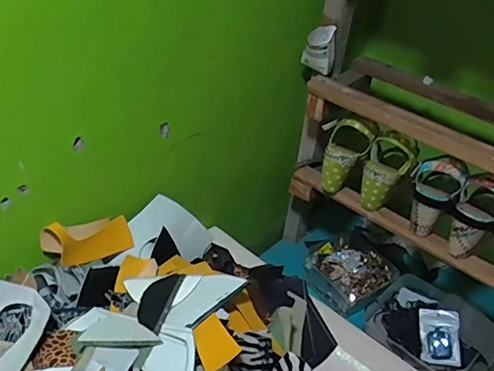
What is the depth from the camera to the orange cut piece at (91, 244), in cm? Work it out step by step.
Opposite edges: (41, 247), (132, 237)
Actual size across the view: about 13.7 cm
Apparent size = sqrt((132 - 41)^2 + (247 - 237)^2) = 92 px
Focal length: about 490 px
Distance = focal length * actual size / apparent size = 490 * 13.7 / 92 = 73.0 cm
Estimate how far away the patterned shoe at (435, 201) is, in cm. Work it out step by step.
Opposite edges: (462, 160), (411, 231)
Actual size across the view: about 15.2 cm
Apparent size = sqrt((462 - 411)^2 + (231 - 160)^2) = 87 px
Distance = focal length * actual size / apparent size = 490 * 15.2 / 87 = 85.6 cm
